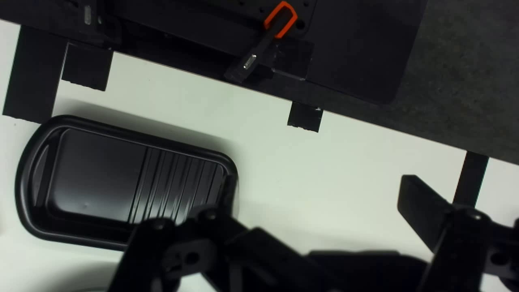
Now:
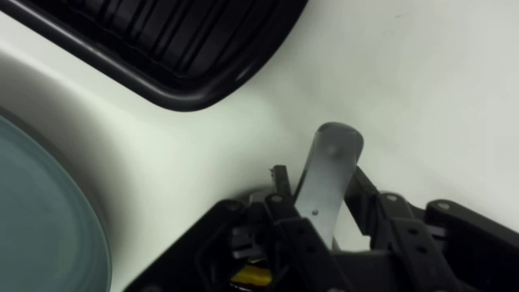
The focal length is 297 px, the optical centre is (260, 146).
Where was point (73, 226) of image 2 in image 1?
out of view
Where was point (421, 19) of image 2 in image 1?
[290, 178]
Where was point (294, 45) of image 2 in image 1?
[242, 208]
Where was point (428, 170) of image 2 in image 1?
[327, 233]
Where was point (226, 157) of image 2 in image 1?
hidden
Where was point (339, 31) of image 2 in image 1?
[259, 195]
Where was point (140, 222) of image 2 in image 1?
out of view
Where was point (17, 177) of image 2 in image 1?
out of view
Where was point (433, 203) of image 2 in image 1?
on the gripper
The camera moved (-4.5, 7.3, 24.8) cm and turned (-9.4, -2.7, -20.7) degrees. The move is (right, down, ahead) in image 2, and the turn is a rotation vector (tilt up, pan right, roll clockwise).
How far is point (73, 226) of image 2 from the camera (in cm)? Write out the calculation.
Match in image 1: out of view, so can't triangulate
Estimated depth ≈ 23.3 cm
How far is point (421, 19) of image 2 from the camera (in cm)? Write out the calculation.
Match in image 1: (290, 178)
Lens distortion: small
Corrected for the turn = (290, 178) rotated by (9.4, 2.7, 20.7) degrees = (299, 141)
Parallax in x = 299 − 421 = -122 px
Pixels from centre = 299 − 260 = 39 px
Depth = (focal length × move right − pixels from centre × move ahead) / parallax = (297 × (-4.5) − 39 × 24.8) / (-122) = (-1336.5 − 967.2) / (-122) = -2303.7 / (-122) = 18.9 cm
